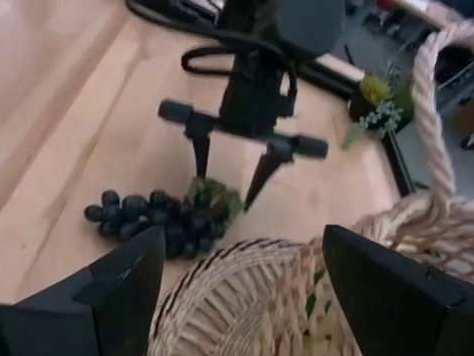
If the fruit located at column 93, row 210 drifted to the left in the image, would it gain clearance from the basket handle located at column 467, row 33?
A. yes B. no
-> A
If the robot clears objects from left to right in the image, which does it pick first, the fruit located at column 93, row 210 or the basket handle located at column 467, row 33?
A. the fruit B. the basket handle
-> A
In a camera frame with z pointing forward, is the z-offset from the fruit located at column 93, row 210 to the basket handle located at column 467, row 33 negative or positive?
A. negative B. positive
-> A
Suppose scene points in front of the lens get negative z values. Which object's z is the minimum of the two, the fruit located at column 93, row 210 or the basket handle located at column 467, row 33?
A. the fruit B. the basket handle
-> A
